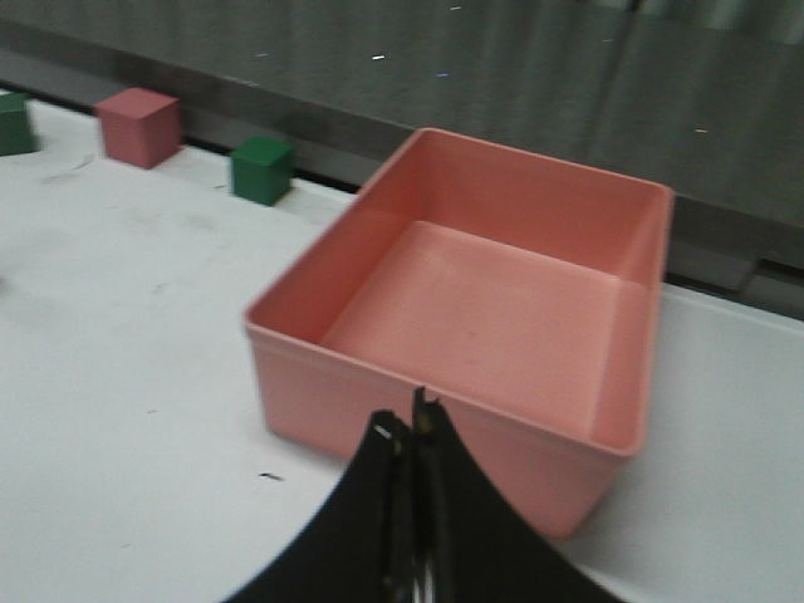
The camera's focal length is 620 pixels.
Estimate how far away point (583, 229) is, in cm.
58.6
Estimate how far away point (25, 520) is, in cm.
36.6
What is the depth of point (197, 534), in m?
0.37
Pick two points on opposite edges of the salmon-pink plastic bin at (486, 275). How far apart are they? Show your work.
Real size ~ 23.6 cm
Edge pixels: (279, 280), (650, 371)
Size in pixels = sqrt((650 - 279)**2 + (371 - 280)**2) = 382 px
